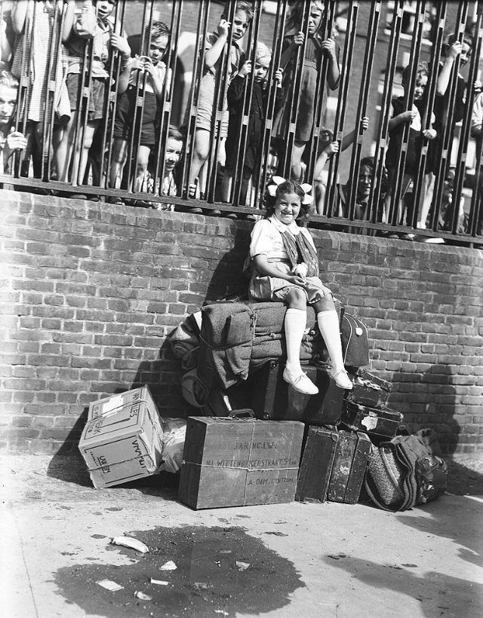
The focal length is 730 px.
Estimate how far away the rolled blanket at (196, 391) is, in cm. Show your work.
Edge pixels: (185, 372), (203, 408)
Actual size ≈ 31.7 cm
Apparent size = √((203 − 185)² + (408 − 372)²) = 40 px
Depth = focal length × actual size ÷ apparent size = 730 × 31.7 ÷ 40 = 578.5 cm
